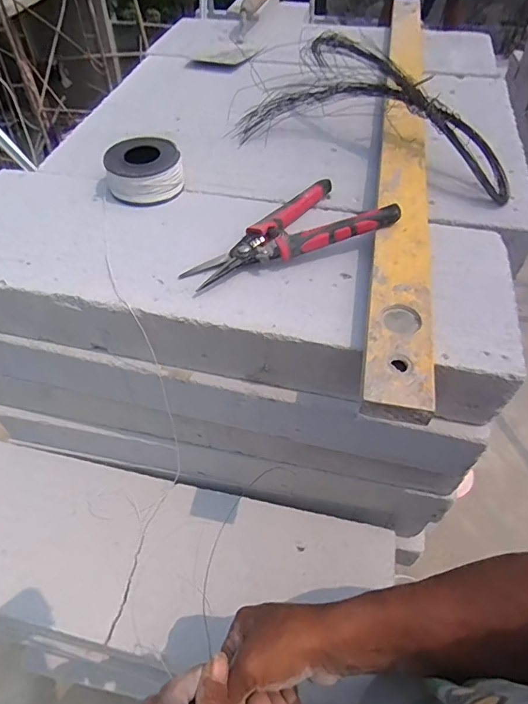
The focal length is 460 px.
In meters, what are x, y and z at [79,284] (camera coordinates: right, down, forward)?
(-0.173, -0.064, 0.432)

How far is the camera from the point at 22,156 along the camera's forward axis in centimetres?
186.3

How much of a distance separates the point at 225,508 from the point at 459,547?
1001 millimetres

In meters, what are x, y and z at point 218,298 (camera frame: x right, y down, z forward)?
(-0.042, -0.048, 0.418)

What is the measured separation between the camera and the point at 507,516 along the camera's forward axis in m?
1.402

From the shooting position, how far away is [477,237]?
0.486 meters

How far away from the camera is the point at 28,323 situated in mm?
476

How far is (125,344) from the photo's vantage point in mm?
456

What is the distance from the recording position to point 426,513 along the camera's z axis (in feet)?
1.893

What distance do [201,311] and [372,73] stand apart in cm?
37.5

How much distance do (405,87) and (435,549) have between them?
1.181m

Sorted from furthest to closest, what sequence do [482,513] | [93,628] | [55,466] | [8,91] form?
1. [8,91]
2. [482,513]
3. [55,466]
4. [93,628]

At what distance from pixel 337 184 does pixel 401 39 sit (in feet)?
1.420

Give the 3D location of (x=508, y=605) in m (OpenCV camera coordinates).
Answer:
(0.165, 0.171, 0.314)

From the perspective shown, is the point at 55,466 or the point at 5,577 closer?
the point at 5,577

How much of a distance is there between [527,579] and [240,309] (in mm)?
293

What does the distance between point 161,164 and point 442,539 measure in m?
1.256

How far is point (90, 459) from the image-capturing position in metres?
0.646

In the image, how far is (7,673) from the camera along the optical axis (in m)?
1.066

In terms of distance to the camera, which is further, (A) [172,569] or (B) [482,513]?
(B) [482,513]

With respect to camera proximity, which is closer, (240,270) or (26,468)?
(240,270)

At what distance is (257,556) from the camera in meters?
0.569

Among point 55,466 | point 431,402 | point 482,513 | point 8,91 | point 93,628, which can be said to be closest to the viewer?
point 431,402
